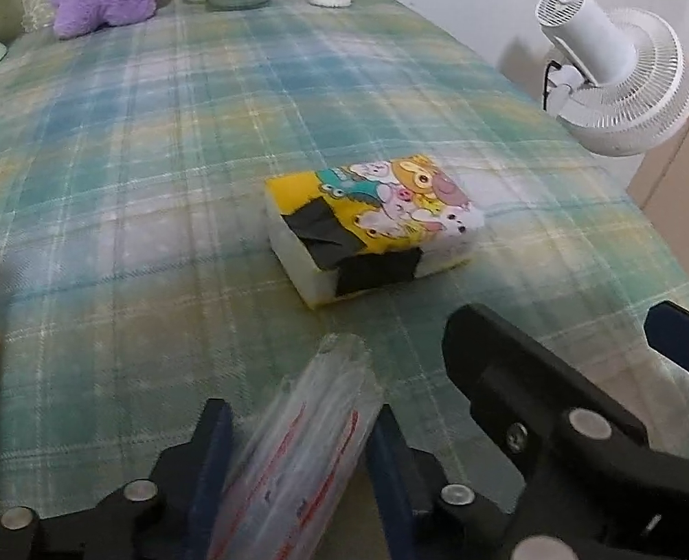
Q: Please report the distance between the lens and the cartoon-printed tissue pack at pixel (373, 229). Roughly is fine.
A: about 145 millimeters
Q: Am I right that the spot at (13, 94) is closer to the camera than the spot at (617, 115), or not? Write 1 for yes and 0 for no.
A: 1
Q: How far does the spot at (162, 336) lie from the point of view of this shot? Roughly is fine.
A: about 137 millimeters
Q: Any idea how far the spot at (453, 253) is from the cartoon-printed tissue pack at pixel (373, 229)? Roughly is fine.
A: about 36 millimeters
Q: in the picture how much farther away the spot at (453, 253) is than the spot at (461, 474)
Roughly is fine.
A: about 41 millimeters
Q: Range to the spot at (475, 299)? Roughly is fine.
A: about 164 millimeters
